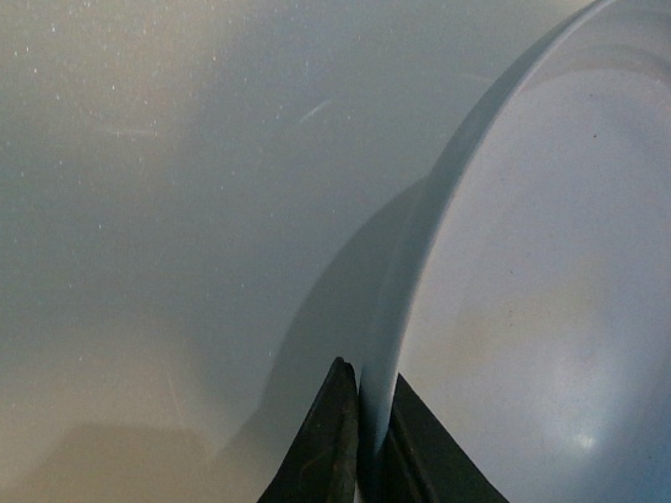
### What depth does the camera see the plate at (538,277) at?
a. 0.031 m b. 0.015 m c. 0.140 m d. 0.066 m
c.

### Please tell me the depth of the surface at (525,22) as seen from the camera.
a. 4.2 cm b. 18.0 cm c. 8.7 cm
b.

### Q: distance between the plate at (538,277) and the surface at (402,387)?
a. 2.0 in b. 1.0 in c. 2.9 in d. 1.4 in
c.

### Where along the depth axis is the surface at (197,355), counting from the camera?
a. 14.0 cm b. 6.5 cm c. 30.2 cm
a.

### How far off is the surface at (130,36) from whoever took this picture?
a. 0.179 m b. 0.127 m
b.

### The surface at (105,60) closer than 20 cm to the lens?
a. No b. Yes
b.

